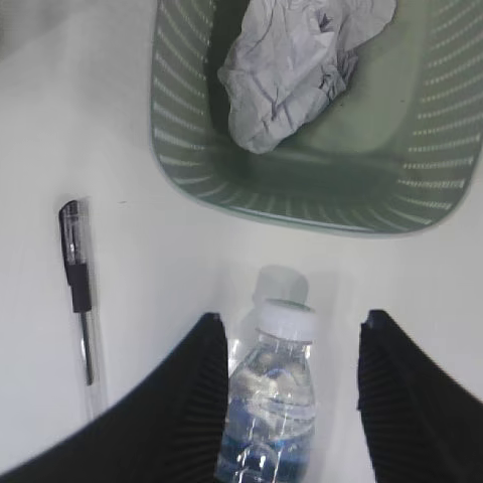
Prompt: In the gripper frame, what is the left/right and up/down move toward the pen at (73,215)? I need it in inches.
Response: The alignment correction needed for the pen at (73,215) in the gripper frame is 5.0 inches to the left and 1.8 inches down.

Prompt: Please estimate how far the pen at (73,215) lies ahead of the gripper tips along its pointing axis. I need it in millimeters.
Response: 177 millimeters ahead.

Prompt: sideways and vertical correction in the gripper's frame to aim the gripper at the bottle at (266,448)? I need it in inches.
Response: Move the gripper 0.5 inches to the left and 5.5 inches down.

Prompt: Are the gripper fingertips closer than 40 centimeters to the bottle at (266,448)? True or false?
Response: True.

